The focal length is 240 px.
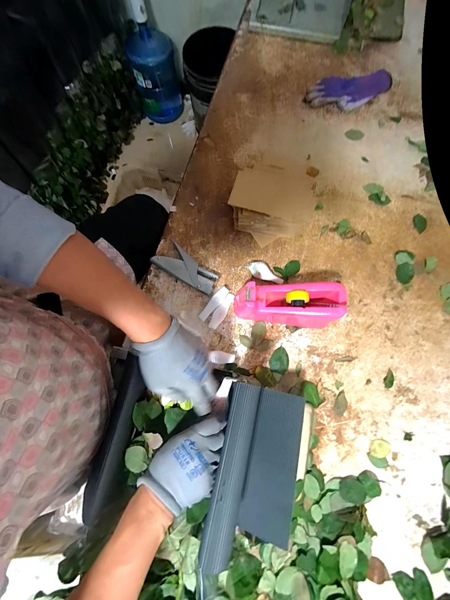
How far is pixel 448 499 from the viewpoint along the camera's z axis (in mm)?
456

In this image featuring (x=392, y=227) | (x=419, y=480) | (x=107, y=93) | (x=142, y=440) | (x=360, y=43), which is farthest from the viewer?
(x=107, y=93)

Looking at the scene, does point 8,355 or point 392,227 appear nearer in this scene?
point 8,355

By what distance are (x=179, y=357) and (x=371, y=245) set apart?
51.1 cm

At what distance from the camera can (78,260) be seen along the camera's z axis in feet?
0.92

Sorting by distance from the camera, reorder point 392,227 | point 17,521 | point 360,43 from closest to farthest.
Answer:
point 17,521
point 392,227
point 360,43

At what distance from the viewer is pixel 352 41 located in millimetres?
696

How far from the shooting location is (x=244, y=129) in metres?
0.65

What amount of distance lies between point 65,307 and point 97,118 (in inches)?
48.34

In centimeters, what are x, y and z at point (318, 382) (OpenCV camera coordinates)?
(19.4, 17.3, 50.7)

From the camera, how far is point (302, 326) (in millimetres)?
530

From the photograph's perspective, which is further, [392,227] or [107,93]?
[107,93]

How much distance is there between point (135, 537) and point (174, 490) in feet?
0.20

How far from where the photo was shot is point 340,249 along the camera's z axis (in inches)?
22.49

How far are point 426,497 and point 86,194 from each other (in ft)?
5.27

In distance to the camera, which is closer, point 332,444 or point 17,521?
point 17,521

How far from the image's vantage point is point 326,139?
0.65 m

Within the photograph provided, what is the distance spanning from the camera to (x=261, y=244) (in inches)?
22.51

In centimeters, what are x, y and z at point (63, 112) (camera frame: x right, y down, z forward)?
(-75.1, -87.7, 113.5)

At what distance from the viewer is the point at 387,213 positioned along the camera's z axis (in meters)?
0.59

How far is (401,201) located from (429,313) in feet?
0.92

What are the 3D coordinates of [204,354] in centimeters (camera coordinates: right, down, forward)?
(-2.9, 7.8, 35.2)

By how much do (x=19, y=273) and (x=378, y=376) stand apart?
62.8 centimetres
